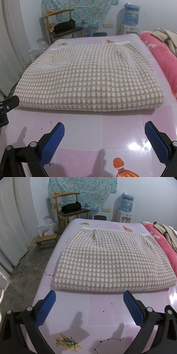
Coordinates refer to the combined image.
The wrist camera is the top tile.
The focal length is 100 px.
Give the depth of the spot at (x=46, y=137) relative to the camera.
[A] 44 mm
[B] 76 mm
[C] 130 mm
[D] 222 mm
[B] 76 mm
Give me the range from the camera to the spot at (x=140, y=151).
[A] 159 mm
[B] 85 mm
[A] 159 mm
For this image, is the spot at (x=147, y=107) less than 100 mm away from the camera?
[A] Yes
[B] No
[B] No
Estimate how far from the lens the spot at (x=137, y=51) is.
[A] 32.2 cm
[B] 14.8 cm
[A] 32.2 cm
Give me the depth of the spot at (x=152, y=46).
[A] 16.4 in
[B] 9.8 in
[A] 16.4 in
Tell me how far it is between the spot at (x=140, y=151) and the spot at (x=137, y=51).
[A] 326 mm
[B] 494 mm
[A] 326 mm
